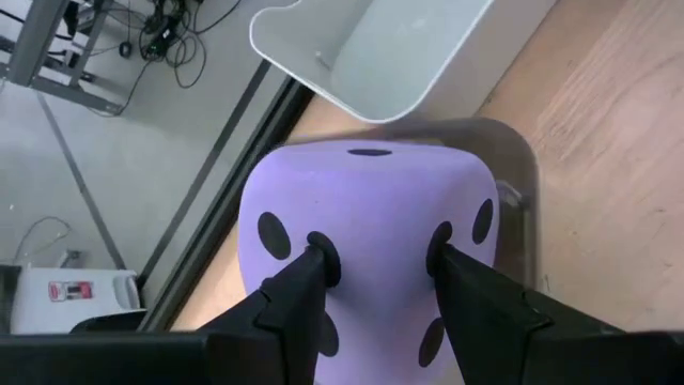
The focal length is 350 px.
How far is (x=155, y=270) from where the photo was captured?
1.743m

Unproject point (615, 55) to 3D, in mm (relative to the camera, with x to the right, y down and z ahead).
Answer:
(149, -78, 189)

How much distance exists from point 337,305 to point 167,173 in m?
1.964

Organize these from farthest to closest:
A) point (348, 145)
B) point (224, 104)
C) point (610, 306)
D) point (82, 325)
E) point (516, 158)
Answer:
point (224, 104), point (82, 325), point (516, 158), point (610, 306), point (348, 145)

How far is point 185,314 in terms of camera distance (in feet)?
1.099

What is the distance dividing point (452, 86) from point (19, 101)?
4.380 m

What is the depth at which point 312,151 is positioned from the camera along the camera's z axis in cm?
12.5

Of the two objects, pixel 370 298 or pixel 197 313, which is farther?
pixel 197 313

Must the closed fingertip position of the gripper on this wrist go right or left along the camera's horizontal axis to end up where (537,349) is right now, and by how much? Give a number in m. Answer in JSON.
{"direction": "right", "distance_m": 0.022}

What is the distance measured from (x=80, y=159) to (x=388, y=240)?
9.655ft

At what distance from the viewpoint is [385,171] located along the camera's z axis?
0.100 meters

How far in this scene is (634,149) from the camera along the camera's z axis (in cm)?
17.8

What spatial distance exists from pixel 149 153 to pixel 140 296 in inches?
30.72

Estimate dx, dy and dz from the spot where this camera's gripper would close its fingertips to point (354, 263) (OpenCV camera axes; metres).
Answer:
(-0.007, 0.000, -0.012)

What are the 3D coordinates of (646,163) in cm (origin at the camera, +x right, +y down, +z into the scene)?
(15.3, -1.7, 17.4)

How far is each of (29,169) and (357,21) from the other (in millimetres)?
3658

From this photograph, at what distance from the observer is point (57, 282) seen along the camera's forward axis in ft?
4.993

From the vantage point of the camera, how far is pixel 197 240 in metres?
0.316

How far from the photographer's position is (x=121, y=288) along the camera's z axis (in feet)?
5.541

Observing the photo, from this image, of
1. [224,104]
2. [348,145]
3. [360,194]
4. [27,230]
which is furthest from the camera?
[27,230]

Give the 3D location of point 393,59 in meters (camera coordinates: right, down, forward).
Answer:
(0.036, -0.101, 0.256)

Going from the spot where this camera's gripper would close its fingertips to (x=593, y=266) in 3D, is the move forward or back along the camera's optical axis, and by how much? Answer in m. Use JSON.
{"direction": "forward", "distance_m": 0.069}

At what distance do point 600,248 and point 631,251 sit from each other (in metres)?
0.013

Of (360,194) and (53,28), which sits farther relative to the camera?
(53,28)

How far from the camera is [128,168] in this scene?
2.033 m

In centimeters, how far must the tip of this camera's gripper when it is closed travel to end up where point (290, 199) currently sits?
3.3

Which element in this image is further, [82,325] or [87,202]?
[87,202]
